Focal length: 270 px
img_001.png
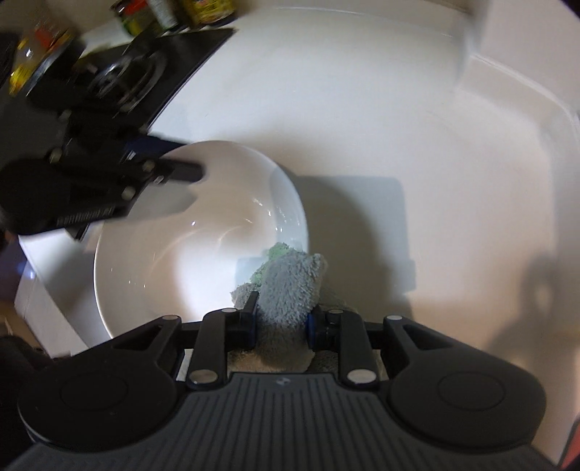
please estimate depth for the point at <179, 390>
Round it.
0.05 m

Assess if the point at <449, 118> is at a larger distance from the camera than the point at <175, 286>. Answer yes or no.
Yes

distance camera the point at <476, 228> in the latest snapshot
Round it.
0.22 m

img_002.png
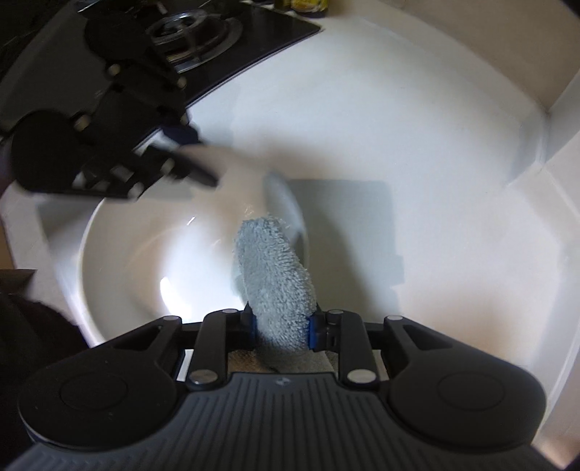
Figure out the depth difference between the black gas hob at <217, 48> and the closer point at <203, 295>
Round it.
0.13 m

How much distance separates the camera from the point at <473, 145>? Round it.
0.27 m

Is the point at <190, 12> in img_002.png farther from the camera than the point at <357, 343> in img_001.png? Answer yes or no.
Yes

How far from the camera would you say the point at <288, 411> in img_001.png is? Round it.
0.05 m

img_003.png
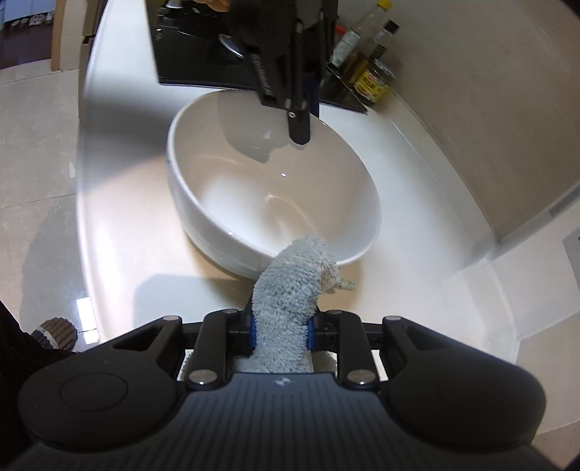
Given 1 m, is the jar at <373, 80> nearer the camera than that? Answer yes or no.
Yes

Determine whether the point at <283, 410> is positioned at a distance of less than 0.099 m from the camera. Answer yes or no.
Yes

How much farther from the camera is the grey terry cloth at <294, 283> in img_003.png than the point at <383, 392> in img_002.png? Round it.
0.06 m

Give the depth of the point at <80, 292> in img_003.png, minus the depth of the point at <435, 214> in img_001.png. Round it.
0.51 m

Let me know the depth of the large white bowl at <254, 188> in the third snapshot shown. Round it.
0.26 m

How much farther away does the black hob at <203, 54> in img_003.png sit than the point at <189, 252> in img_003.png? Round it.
0.16 m

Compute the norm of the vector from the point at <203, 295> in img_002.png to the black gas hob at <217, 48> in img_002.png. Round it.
0.39 m

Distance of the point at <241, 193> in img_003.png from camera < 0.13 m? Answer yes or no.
No

